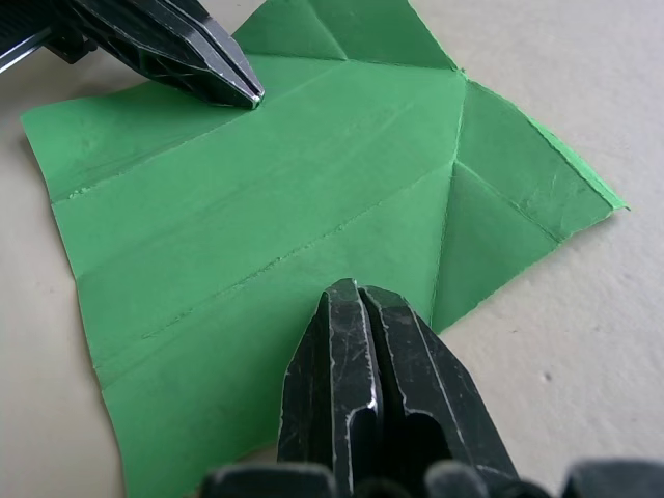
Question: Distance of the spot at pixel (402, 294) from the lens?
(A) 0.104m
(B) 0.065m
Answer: A

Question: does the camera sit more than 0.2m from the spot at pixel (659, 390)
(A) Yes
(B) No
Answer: B

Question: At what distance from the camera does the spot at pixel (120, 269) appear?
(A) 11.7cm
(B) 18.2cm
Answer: A

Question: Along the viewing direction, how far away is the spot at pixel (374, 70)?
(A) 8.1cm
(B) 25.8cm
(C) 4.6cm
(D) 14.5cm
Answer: D

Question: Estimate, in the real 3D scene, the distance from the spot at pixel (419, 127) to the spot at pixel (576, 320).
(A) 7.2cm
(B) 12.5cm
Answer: A

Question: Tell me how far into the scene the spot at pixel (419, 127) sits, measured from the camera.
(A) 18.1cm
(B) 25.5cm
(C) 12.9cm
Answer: C

